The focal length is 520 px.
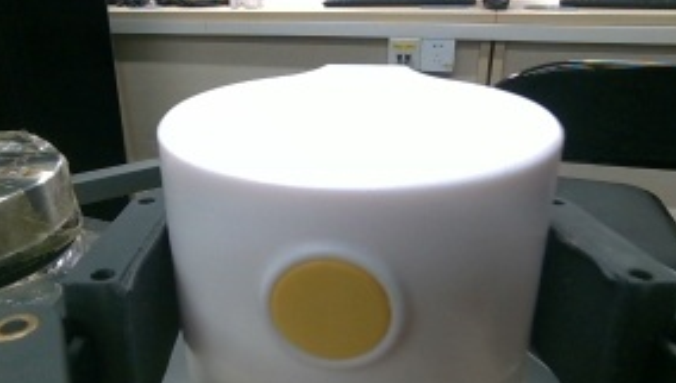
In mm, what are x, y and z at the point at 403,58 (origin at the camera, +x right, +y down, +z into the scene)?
(185, -382, 1501)

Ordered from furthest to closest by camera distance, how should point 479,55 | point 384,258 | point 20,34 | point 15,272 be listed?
1. point 479,55
2. point 20,34
3. point 15,272
4. point 384,258

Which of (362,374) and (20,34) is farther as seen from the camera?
(20,34)

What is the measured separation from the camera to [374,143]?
0.065m

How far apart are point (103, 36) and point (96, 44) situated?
28 mm

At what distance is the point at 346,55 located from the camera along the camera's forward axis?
153.0 centimetres

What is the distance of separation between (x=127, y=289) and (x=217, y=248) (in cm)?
1.5

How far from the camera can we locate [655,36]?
4.283 feet

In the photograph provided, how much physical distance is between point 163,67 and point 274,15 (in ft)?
1.438

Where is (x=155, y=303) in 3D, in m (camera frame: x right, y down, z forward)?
(-0.028, 0.017, 0.078)

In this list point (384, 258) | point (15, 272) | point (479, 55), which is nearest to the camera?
point (384, 258)

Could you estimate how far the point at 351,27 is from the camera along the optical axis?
1.479m

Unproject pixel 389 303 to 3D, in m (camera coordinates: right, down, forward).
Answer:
(0.006, 0.013, 0.061)

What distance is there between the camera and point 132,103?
1753 millimetres

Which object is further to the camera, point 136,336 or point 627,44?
point 627,44

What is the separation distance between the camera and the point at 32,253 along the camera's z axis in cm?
13.0

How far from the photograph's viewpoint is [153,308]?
0.077 m

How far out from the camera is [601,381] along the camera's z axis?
0.248 feet

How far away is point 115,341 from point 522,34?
1.490 metres

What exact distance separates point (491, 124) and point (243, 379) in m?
0.048

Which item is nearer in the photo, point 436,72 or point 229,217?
point 229,217

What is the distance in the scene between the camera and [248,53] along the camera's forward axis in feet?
5.195

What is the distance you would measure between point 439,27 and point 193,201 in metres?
1.478
